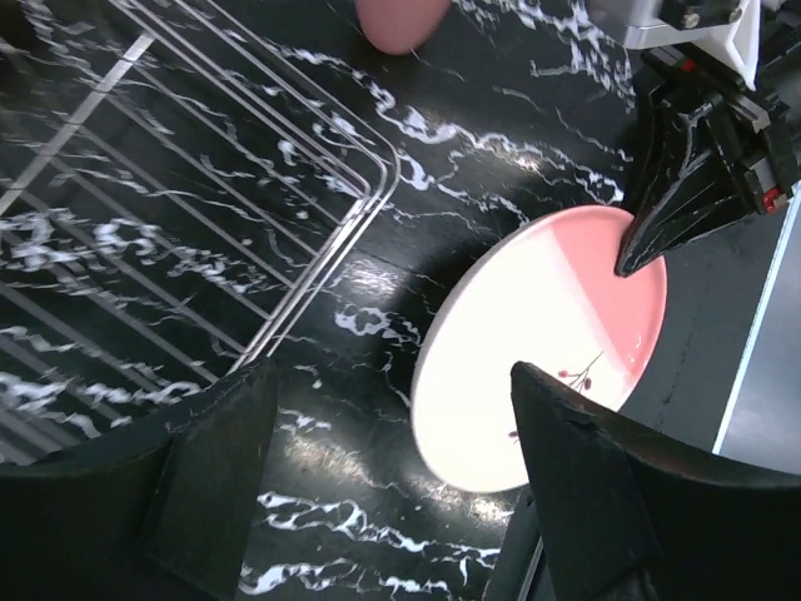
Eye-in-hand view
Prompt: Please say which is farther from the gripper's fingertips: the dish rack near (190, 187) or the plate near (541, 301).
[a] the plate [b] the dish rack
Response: [b]

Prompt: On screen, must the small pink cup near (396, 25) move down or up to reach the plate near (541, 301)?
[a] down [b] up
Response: [a]

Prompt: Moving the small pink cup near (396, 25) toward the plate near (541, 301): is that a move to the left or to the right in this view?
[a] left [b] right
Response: [b]

